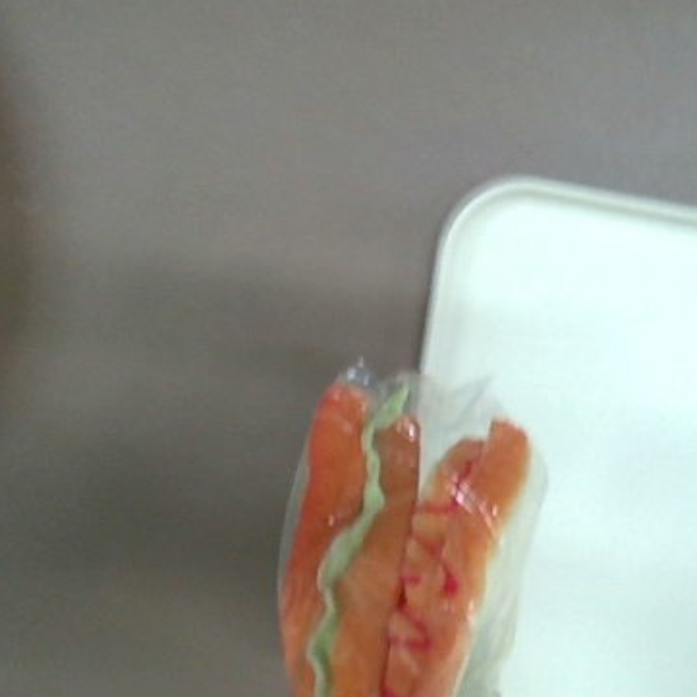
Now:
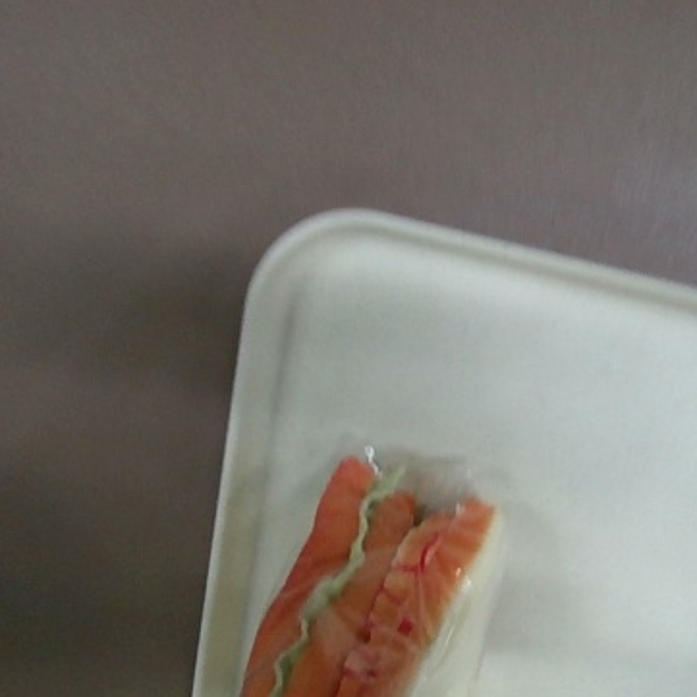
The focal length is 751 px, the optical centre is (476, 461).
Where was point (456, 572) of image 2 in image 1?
moved
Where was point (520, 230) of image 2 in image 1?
[633, 186]
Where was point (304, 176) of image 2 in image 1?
[477, 156]
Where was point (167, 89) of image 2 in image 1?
[380, 100]
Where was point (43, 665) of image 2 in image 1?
[282, 528]
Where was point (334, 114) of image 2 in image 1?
[499, 110]
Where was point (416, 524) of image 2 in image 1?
moved
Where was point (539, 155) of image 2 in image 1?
[647, 131]
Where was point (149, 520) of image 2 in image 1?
hidden
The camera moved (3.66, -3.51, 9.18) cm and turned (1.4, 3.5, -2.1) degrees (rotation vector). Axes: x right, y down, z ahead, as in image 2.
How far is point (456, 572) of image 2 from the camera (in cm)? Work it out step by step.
In image 1: it moved, so can't triangulate
Estimated depth ≈ 21.2 cm
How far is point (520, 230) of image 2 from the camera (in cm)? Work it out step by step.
In image 1: (633, 186)
Lens distortion: small
Corrected for the turn = (633, 186) rotated by (-1.4, -3.5, 2.1) degrees = (594, 215)
Shift in x = 594 - 520 = 74 px
Pixels from centre = 594 - 476 = 118 px
Depth = (focal length * move right - pixels from centre * move ahead) / shift = (751 * 3.66 - 118 * 9.18) / 74 = (2748.66 - 1083.24) / 74 = 1665.42 / 74 = 22.5 cm
